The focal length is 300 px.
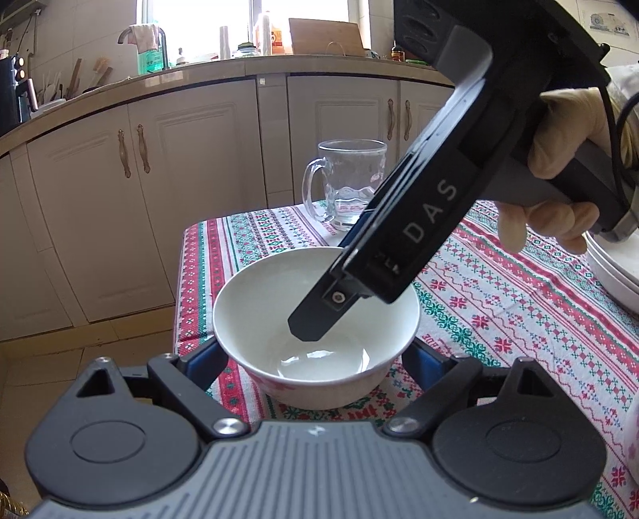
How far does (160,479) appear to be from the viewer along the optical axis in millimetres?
38

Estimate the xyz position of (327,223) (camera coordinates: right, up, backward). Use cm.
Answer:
(1.4, 5.6, -36.6)

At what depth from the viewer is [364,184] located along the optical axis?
31.5 centimetres

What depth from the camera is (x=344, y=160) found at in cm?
29.5

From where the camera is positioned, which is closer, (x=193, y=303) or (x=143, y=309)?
(x=193, y=303)

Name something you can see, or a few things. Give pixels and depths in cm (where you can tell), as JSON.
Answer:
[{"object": "patterned tablecloth", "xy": [519, 319], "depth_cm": 20.0}, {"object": "glass mug", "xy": [347, 184]}, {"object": "white bowl", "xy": [279, 319], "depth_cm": 18.7}]

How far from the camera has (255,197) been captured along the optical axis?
878mm

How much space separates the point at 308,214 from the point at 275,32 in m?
1.164

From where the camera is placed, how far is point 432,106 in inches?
35.25

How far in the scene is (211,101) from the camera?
0.687 m

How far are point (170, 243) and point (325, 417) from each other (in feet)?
2.788

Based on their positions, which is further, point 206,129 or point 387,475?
point 206,129

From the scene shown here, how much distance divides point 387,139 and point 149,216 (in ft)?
2.649

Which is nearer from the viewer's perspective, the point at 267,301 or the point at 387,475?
the point at 387,475

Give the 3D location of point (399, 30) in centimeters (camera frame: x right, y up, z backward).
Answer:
(4.4, 12.7, -11.6)

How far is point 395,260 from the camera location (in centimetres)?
7.8

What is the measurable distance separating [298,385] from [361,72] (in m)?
0.888

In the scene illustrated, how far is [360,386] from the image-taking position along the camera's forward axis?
12.0 centimetres
